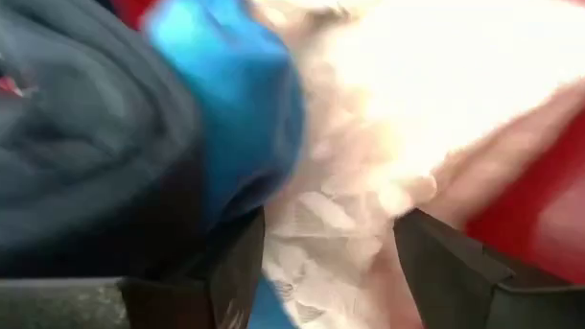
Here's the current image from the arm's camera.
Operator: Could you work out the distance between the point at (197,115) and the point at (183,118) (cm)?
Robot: 0.4 cm
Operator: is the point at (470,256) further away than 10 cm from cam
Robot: No
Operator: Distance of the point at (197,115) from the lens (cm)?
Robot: 7.3 cm
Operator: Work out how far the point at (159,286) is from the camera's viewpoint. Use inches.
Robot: 1.7 in
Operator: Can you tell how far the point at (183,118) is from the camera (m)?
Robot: 0.071 m
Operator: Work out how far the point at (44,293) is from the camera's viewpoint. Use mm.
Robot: 36 mm
